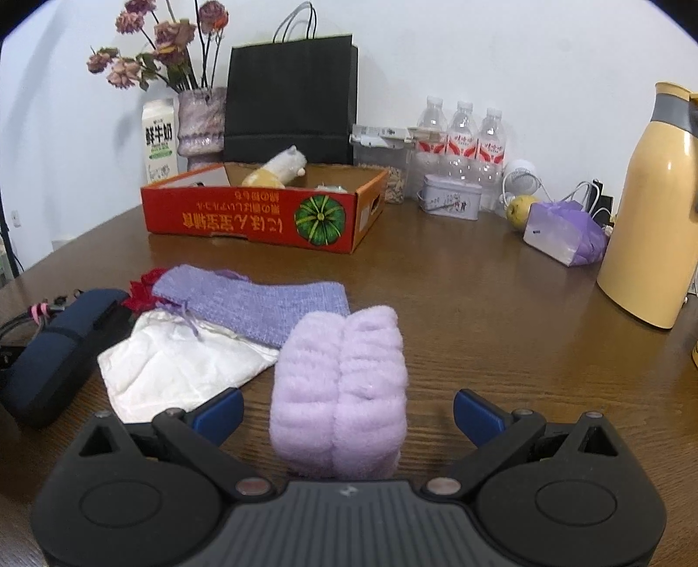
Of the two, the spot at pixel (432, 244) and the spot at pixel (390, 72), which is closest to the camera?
The spot at pixel (432, 244)
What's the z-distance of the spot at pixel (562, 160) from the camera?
21.5 inches
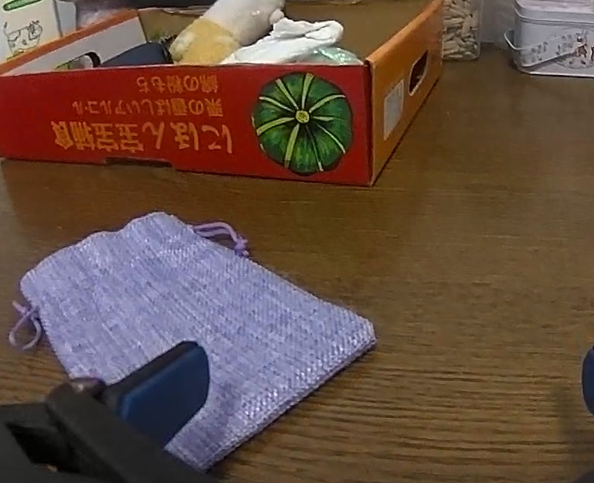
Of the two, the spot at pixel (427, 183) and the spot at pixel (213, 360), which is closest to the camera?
The spot at pixel (213, 360)
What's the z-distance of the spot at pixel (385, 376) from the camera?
7.7 inches
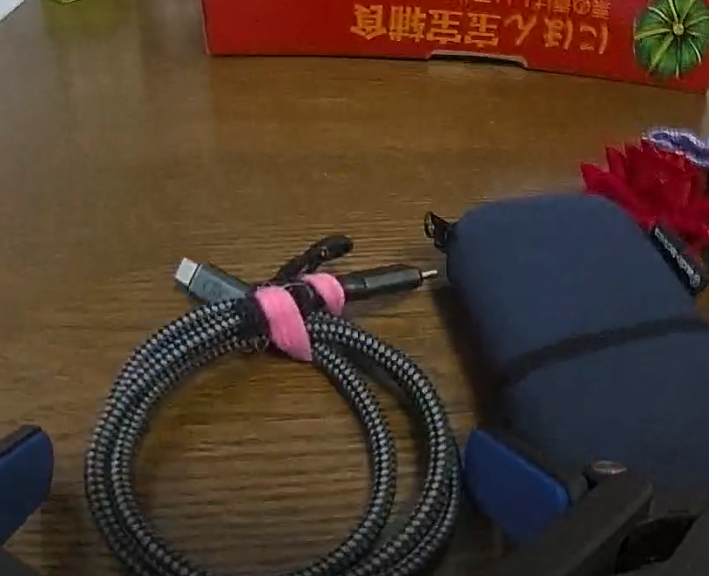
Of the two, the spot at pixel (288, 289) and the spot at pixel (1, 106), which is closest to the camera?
The spot at pixel (288, 289)
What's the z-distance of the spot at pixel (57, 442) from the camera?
6.2 inches
